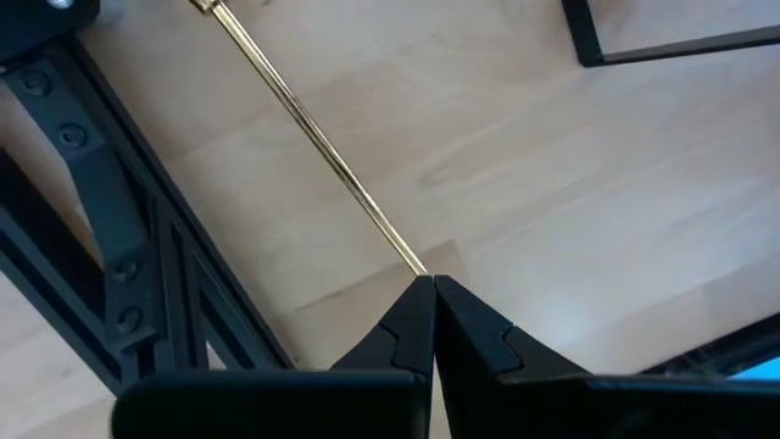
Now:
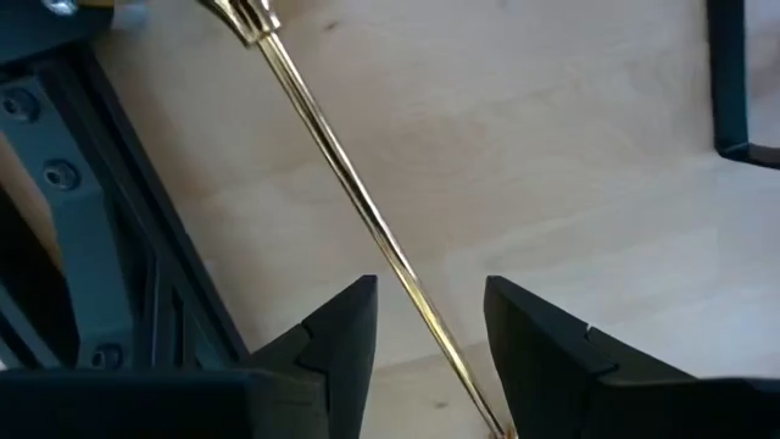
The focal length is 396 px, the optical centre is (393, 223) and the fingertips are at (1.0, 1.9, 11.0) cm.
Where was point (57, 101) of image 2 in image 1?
[65, 78]
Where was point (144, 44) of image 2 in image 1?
[124, 32]
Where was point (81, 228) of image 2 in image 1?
[93, 175]
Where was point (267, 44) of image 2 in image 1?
[219, 11]
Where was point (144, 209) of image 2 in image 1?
[139, 161]
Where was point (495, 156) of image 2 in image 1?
[413, 89]
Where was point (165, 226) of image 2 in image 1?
[156, 176]
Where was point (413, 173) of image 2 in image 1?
[354, 111]
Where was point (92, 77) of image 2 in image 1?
[85, 62]
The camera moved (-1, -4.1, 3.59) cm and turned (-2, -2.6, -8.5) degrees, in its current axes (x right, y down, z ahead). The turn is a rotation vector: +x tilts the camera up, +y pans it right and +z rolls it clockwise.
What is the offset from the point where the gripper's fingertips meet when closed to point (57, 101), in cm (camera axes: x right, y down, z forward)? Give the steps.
Same point in image 1: (65, 78)
Lens distortion: small
Corrected for the turn = (65, 78) rotated by (2, 2.6, 8.5) degrees = (115, 22)
Shift in y = 22 − 101 = -79 px
Pixels from centre = 22 − 223 = -201 px
Depth = (focal length × move down − pixels from centre × move ahead) ÷ shift = (396 × (-4.1) − (-201) × 3.59) ÷ (-79) = (-1623.6 − (-721.59)) ÷ (-79) = -902.01 ÷ (-79) = 11.4 cm
Right of the camera ≈ -9.8 cm
Down from the camera ≈ -3.6 cm
Offset = (right, down, depth) − fingertips = (-9.8, -3.6, 11.4) − (1.0, 1.9, 11.0) = (-10.8, -5.5, 0.4) cm
If I closed now, would that point be between the fingertips? no
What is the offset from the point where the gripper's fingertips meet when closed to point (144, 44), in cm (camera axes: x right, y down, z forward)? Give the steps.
Same point in image 1: (124, 32)
Lens distortion: small
Corrected for the turn = (124, 32) rotated by (2, 2.6, 8.5) degrees = (176, -16)
Shift in y = -16 − 44 = -60 px
Pixels from centre = -16 − 223 = -239 px
Depth = (focal length × move down − pixels from centre × move ahead) ÷ shift = (396 × (-4.1) − (-239) × 3.59) ÷ (-60) = (-1623.6 − (-858.01)) ÷ (-60) = -765.59 ÷ (-60) = 12.8 cm
Right of the camera = (x − centre x) × depth ÷ focal length = (144 − 393) × 12.8 ÷ 396 = -8.0 cm
Down from the camera = (y − centre y) × depth ÷ focal length = (44 − 223) × 12.8 ÷ 396 = -5.8 cm
Offset = (right, down, depth) − fingertips = (-8.0, -5.8, 12.8) − (1.0, 1.9, 11.0) = (-9.0, -7.7, 1.8) cm
If I closed now, would that point be between the fingertips? no
